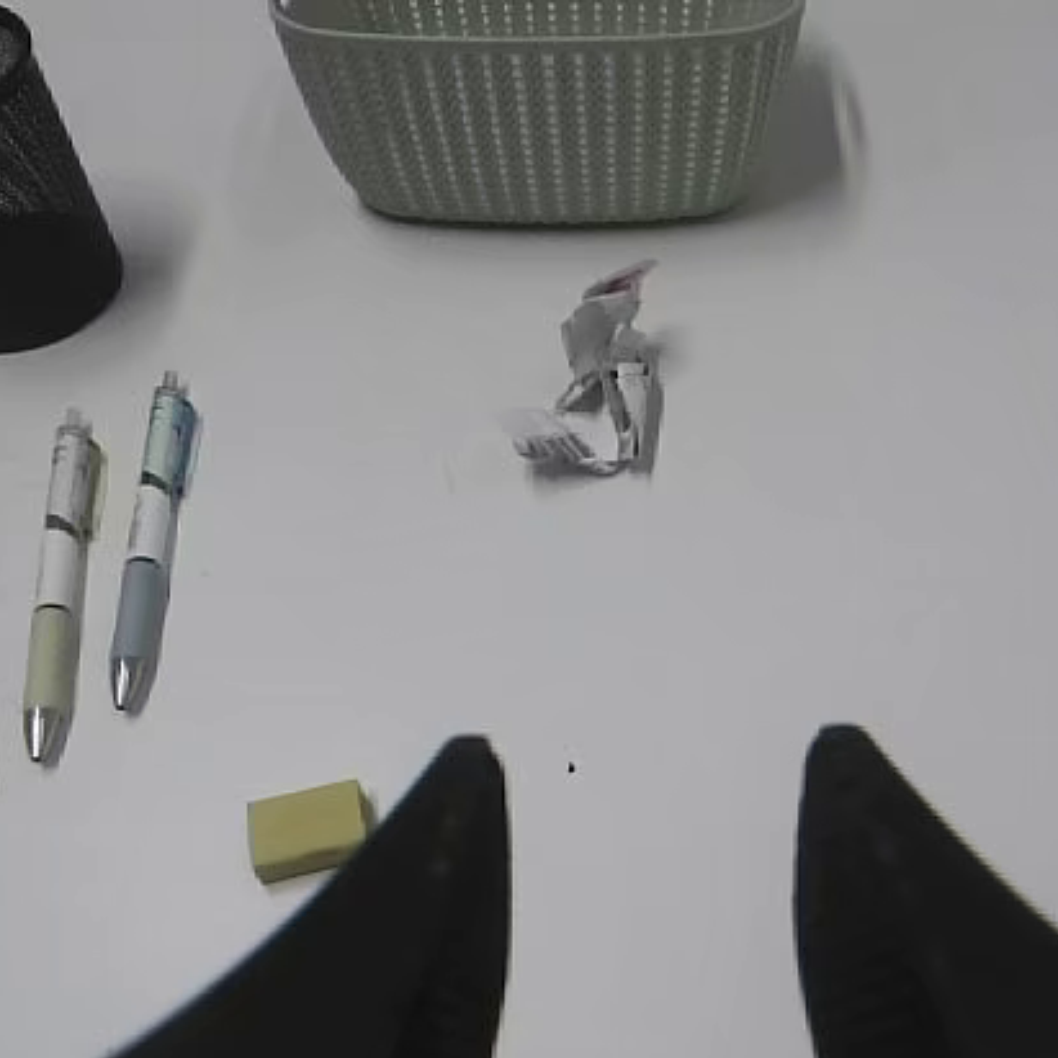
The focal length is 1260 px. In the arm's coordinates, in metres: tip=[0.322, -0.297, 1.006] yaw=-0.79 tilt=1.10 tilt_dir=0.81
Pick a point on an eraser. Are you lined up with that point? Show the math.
Eraser: pixel (310, 830)
Spot straight below the gripper: below the picture
Gap right in the picture ~ -0.106 m
Gap up in the picture ~ 0.111 m
Picture right, in the arm's axes = (cos(yaw), sin(yaw)) = (cos(-0.79), sin(-0.79)) = (0.704, -0.710)
Picture up, in the arm's axes = (-sin(yaw), cos(yaw)) = (0.710, 0.704)
Move = gap right * picture right + gap up * picture up = -0.106 * (0.704, -0.710) + 0.111 * (0.710, 0.704) = (0.004, 0.153) m
Target = tip + move = (0.322, -0.297) + (0.004, 0.153) = (0.326, -0.144) m
Length of the move = sqrt(0.004**2 + 0.153**2) = 0.153 m
Lined up (within 0.02 m)? 0.153 >= 0.02, so no
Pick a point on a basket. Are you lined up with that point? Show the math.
Basket: pixel (456, 109)
Spot straight below the gripper: below the picture
Gap right in the picture ~ -0.077 m
Gap up in the picture ~ 0.380 m
Picture right, in the arm's axes = (cos(yaw), sin(yaw)) = (cos(-0.79), sin(-0.79)) = (0.704, -0.710)
Picture up, in the arm's axes = (-sin(yaw), cos(yaw)) = (0.710, 0.704)
Move = gap right * picture right + gap up * picture up = -0.077 * (0.704, -0.710) + 0.380 * (0.710, 0.704) = (0.216, 0.322) m
Target = tip + move = (0.322, -0.297) + (0.216, 0.322) = (0.538, 0.025) m
Length of the move = sqrt(0.216**2 + 0.322**2) = 0.388 m
Lined up (within 0.02 m)? 0.388 >= 0.02, so no
